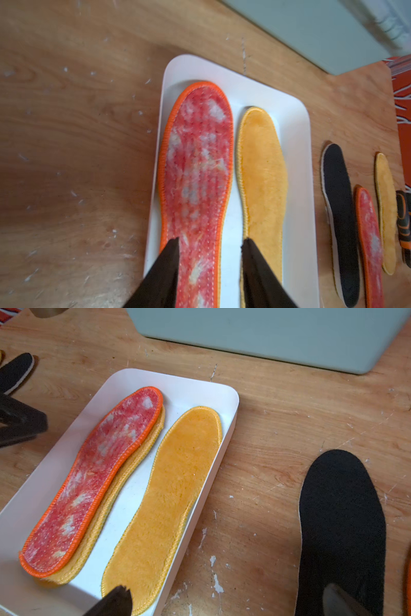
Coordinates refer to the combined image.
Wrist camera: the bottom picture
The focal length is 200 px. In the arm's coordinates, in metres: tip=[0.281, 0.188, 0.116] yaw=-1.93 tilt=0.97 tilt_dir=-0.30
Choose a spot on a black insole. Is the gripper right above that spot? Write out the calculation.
Black insole: pixel (341, 509)
Spot straight below the gripper: (236, 598)
Error right in the picture ≈ 0.110 m
Error up in the picture ≈ 0.076 m
Picture right, in the arm's axes = (cos(yaw), sin(yaw)) = (cos(-1.93), sin(-1.93)) = (-0.352, -0.936)
Picture up, in the arm's axes = (-sin(yaw), cos(yaw)) = (0.936, -0.352)
Move = error right * picture right + error up * picture up = 0.110 * (-0.352, -0.936) + 0.076 * (0.936, -0.352) = (0.032, -0.130) m
Target = tip + move = (0.281, 0.188) + (0.032, -0.130) = (0.313, 0.058) m
Length of the move = sqrt(0.032^2 + (-0.130)^2) = 0.134 m
Lined up (within 0.02 m)? 0.134 >= 0.02, so no
